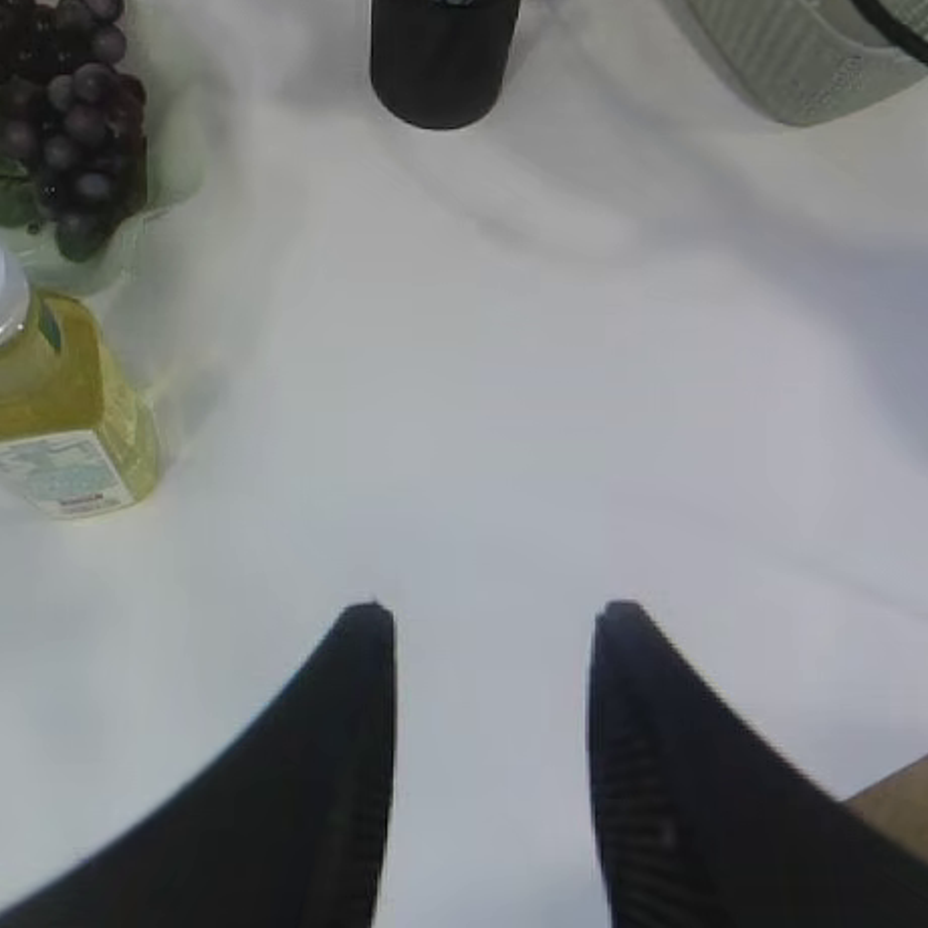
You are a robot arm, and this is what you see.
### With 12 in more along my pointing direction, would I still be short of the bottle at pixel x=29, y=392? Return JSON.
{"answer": false}

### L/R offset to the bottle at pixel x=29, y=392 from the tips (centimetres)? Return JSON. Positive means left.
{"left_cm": 16.5}

